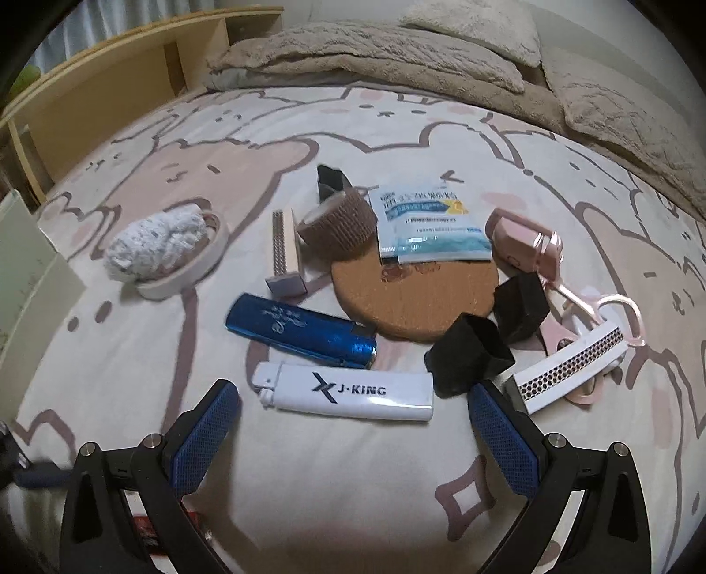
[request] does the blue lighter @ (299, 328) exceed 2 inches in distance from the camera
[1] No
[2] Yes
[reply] 2
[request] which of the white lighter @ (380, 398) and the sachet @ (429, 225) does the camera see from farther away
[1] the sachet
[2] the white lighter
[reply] 1
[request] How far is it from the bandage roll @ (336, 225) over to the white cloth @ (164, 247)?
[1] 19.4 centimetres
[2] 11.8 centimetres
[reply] 2
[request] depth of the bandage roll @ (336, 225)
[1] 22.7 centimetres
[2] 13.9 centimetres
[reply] 2
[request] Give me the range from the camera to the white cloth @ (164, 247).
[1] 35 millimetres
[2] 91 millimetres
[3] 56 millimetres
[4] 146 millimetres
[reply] 4
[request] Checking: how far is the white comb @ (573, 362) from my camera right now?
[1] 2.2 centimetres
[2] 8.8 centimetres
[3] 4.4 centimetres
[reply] 2
